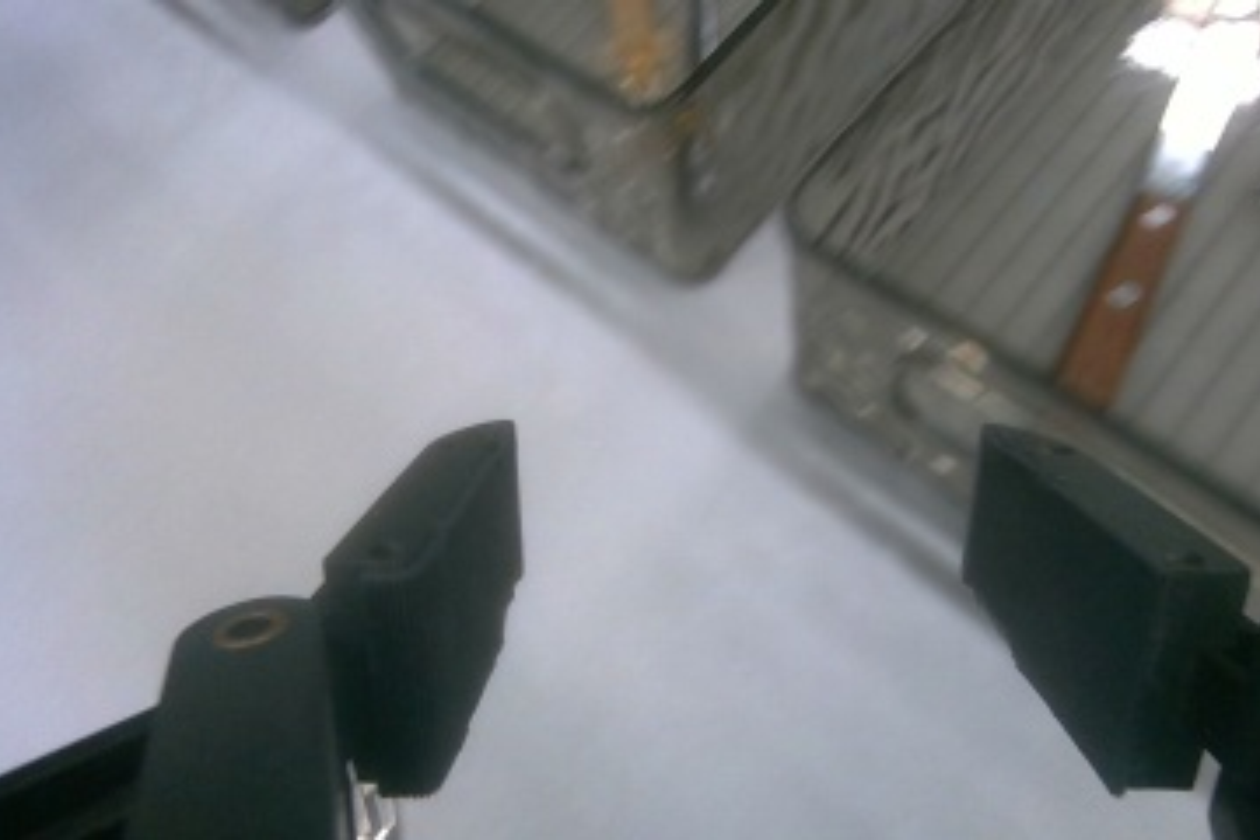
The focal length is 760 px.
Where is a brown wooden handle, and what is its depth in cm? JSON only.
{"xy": [1093, 358], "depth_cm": 19.3}
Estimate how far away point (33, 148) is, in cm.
29.7
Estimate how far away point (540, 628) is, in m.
0.203
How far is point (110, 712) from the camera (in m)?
0.212
